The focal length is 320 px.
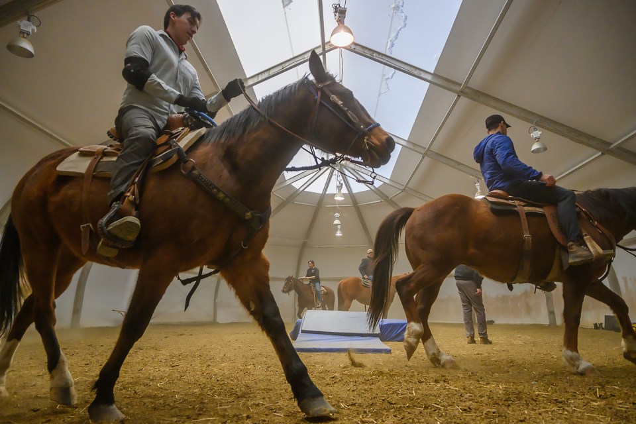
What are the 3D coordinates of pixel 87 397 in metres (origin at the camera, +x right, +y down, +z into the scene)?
(-1.54, 1.24, 2.15)

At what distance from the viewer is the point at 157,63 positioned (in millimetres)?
2254

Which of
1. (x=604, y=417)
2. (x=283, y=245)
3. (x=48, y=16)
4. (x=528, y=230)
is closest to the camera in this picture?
(x=604, y=417)

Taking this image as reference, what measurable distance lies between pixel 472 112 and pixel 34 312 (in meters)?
8.47

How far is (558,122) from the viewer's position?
6594mm

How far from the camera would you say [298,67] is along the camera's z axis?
8672 millimetres

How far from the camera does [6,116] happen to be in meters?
5.10

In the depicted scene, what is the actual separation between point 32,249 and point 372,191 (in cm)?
1344

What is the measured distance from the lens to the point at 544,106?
643cm

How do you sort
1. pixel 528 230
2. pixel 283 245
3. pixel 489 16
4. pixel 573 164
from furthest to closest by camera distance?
1. pixel 283 245
2. pixel 573 164
3. pixel 489 16
4. pixel 528 230

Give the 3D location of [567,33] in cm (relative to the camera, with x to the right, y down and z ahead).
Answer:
(389, -279, 500)

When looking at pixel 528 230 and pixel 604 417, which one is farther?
pixel 528 230

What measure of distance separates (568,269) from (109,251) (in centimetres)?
381

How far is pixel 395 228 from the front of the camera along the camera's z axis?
3.90 m

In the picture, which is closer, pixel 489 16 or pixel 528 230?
pixel 528 230

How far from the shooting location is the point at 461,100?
24.8ft

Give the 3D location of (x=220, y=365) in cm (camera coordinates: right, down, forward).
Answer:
(-105, 166, 346)

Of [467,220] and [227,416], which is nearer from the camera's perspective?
[227,416]

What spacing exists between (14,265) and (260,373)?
7.18ft

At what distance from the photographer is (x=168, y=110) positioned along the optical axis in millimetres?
2293

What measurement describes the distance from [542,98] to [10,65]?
29.8 ft

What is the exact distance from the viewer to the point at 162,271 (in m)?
1.59

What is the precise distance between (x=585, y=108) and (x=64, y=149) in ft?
25.7
